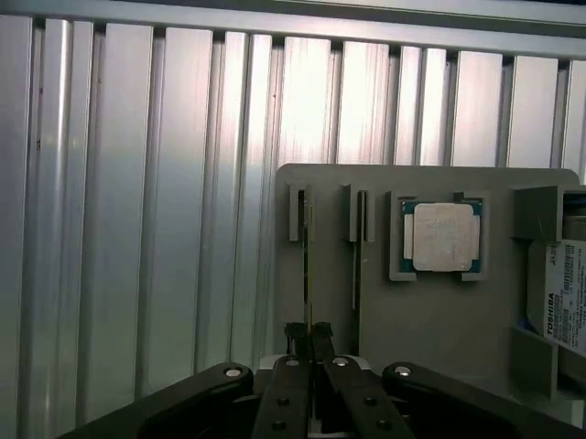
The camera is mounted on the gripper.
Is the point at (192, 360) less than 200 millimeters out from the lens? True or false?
false
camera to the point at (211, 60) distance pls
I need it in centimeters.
24.3 centimeters
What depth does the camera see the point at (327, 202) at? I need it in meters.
0.237 meters
